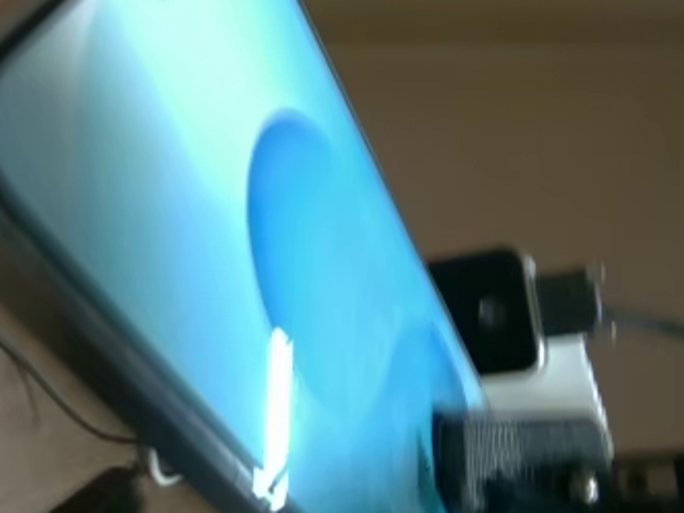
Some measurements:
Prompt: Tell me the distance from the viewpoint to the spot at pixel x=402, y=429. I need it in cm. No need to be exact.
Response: Approx. 13 cm

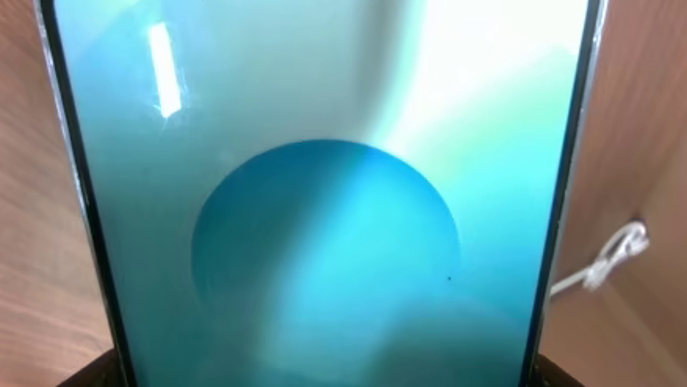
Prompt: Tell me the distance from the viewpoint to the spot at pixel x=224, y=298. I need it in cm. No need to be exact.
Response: Approx. 8 cm

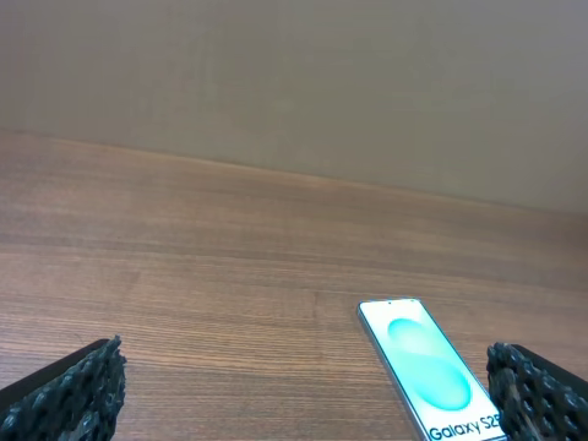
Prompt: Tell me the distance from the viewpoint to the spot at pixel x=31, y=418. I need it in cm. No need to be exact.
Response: Approx. 7 cm

